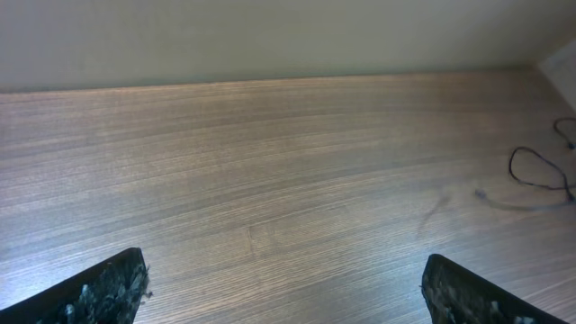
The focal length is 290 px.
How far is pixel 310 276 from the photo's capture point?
16.89 inches

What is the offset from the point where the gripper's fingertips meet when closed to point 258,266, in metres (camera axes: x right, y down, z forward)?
(-0.042, 0.116, 0.322)

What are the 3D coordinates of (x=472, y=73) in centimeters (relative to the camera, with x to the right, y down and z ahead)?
(49.0, -23.9, 77.1)

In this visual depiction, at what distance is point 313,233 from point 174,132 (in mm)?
281

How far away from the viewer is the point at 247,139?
511 millimetres

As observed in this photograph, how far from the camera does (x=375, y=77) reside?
0.667m

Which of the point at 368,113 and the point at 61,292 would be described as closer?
the point at 61,292

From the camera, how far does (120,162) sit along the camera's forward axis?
0.439 m

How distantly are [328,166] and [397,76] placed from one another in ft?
1.066

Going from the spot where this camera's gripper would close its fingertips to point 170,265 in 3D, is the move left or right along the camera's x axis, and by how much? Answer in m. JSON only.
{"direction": "left", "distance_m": 0.158}

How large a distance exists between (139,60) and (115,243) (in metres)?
0.291

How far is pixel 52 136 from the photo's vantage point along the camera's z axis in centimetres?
43.3

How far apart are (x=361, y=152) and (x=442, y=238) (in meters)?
0.209

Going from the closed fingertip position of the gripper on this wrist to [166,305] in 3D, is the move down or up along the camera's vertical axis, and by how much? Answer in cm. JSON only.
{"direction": "down", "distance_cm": 14.9}

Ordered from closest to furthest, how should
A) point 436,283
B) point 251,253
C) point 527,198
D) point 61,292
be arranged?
1. point 61,292
2. point 436,283
3. point 251,253
4. point 527,198

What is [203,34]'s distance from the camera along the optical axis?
0.468 meters

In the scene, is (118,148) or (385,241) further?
(385,241)

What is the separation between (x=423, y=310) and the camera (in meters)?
0.446

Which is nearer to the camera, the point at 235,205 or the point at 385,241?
the point at 235,205

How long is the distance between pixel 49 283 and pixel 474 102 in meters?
0.888

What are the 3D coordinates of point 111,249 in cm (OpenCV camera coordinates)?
(-23.5, 11.5, 38.3)

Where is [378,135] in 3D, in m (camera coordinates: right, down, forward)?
(0.182, -0.055, 0.589)

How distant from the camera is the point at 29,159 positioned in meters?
0.410

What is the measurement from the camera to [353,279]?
0.442 meters

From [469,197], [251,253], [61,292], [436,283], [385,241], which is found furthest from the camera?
[469,197]

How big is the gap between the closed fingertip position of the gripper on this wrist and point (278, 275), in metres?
0.349

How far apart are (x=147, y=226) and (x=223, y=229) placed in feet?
0.346
